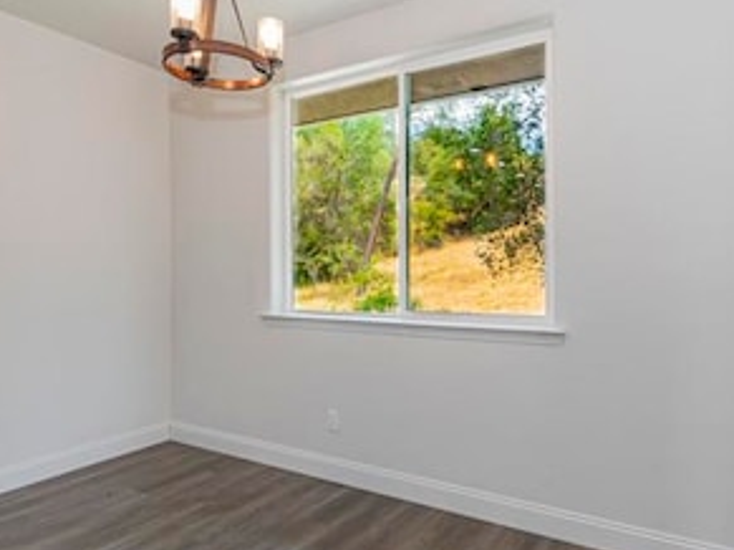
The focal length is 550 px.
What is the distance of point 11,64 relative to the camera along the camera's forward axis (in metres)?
3.23

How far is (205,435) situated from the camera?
3.88m

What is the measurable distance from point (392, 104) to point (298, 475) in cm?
230

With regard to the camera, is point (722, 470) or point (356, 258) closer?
point (722, 470)

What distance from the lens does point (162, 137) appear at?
402 cm

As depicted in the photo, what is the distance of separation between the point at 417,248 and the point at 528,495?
140 centimetres

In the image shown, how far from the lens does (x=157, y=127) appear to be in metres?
3.98

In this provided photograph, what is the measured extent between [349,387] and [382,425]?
30 centimetres

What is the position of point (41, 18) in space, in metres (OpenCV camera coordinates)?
(-1.88, -1.49, 3.26)

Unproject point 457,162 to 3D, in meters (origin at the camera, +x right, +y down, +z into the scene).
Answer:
(0.51, -0.61, 2.98)

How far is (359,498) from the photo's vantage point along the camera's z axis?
3.02 metres

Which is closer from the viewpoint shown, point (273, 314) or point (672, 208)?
point (672, 208)

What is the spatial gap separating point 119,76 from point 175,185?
79cm

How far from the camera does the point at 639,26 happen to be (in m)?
2.31

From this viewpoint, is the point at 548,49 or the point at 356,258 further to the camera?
the point at 356,258

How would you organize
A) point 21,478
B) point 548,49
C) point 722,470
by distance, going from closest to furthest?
1. point 722,470
2. point 548,49
3. point 21,478

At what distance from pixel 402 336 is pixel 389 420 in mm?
471

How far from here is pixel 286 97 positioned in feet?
11.8

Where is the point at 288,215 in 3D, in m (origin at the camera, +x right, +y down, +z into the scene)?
(-0.50, -0.39, 3.65)

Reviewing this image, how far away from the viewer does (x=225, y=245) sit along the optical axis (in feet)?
12.5

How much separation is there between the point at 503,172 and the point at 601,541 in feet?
5.84

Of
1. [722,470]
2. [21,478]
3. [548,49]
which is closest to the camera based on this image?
[722,470]

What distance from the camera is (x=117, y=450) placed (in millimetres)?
3757
